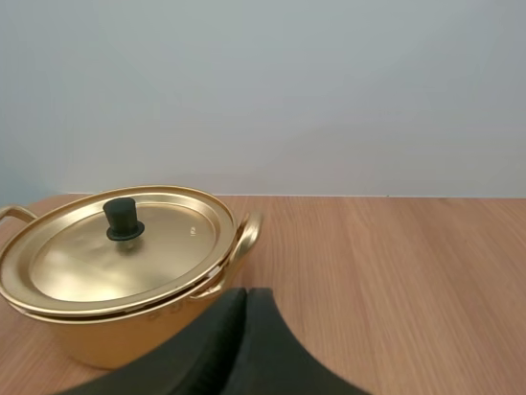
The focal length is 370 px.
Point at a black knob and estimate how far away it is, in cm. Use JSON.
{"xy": [123, 219], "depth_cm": 27.4}
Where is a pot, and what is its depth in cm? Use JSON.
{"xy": [111, 330], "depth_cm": 23.2}
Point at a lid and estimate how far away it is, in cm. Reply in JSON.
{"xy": [102, 262], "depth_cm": 25.8}
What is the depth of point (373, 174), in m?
0.487
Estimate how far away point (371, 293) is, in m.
0.336
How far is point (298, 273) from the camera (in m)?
0.360
